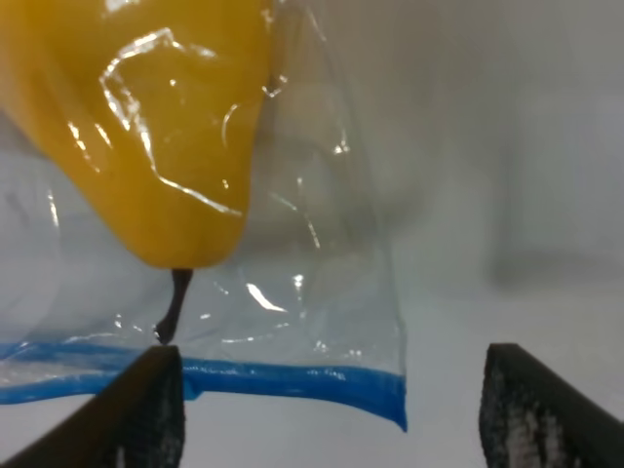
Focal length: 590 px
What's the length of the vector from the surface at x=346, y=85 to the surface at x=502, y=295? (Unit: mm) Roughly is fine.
72 millimeters
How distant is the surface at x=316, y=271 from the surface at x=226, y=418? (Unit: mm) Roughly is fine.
71 millimeters
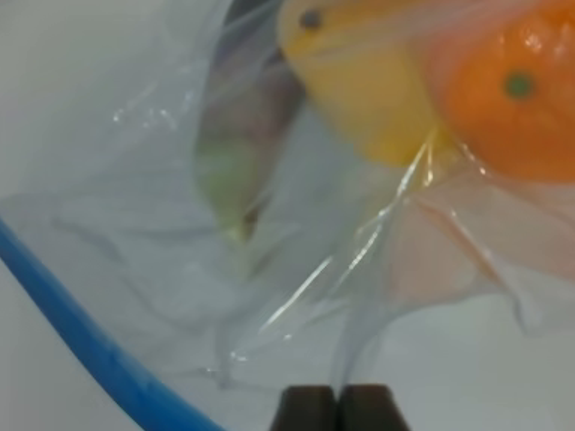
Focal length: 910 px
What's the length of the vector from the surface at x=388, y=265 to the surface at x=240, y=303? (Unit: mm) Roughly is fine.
81 millimeters
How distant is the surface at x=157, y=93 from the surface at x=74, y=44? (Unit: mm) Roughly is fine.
100 millimeters
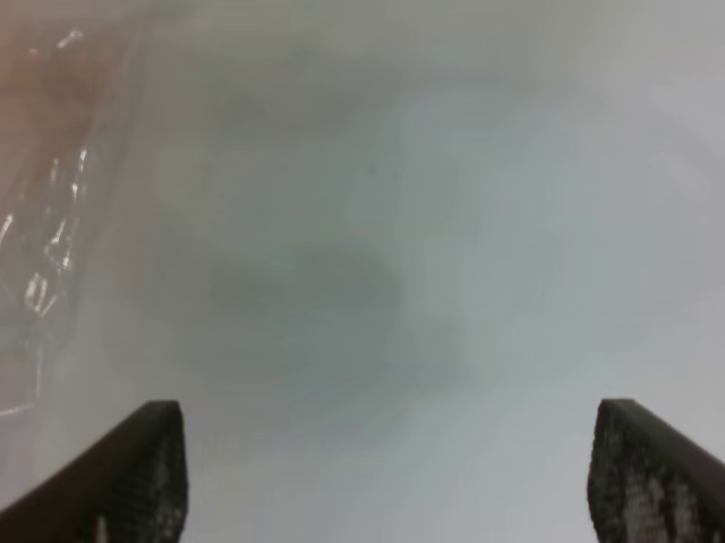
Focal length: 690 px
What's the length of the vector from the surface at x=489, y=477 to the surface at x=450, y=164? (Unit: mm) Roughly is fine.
102 millimeters
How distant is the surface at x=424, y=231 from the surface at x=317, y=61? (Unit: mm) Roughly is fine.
66 millimeters
